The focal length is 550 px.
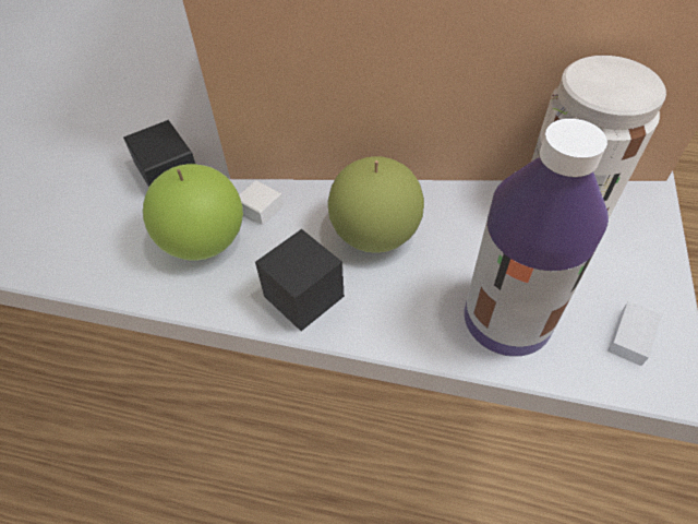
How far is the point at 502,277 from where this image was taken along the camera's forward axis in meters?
0.339

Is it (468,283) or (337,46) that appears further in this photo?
(468,283)

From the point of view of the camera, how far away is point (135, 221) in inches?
19.24

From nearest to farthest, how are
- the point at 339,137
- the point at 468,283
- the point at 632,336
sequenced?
the point at 632,336, the point at 468,283, the point at 339,137

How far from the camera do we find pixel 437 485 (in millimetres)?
1202

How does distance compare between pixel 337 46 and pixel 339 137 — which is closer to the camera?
pixel 337 46

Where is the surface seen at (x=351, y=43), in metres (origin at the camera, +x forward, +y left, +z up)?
(0.404, -0.002, 0.160)

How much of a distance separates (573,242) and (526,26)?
179mm

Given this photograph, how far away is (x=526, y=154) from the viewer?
0.482m

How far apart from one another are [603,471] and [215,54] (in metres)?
1.203

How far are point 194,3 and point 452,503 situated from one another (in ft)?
3.624

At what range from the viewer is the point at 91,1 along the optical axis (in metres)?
0.734

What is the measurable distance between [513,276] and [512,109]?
17.8 centimetres

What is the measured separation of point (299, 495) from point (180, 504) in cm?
25.7

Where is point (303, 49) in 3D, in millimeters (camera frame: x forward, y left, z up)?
(410, 34, 158)

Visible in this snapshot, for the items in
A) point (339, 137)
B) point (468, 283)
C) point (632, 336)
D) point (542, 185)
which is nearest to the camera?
point (542, 185)

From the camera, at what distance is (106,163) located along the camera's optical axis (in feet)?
1.760

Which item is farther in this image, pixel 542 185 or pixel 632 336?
pixel 632 336

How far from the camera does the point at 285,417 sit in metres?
1.305

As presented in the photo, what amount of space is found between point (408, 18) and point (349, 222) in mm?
150

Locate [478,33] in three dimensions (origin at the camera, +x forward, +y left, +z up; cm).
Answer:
(39.5, -9.3, 16.4)

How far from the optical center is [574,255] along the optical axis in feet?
1.007

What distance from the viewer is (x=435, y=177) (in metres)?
0.507
